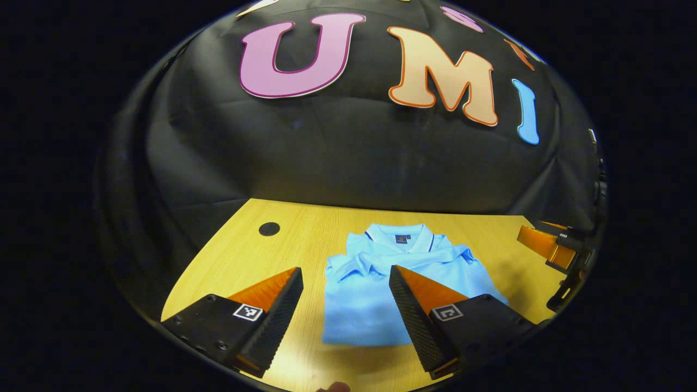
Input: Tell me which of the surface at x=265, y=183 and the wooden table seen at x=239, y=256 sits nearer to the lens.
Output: wooden table seen at x=239, y=256
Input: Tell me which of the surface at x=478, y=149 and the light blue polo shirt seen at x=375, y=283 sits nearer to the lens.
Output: light blue polo shirt seen at x=375, y=283
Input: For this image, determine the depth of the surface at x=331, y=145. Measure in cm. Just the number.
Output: 38.6
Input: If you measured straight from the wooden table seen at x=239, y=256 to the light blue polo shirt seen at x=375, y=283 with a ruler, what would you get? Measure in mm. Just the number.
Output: 266
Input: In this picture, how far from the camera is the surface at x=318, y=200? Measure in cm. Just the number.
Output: 46.9
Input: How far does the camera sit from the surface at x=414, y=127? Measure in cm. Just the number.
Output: 34.7
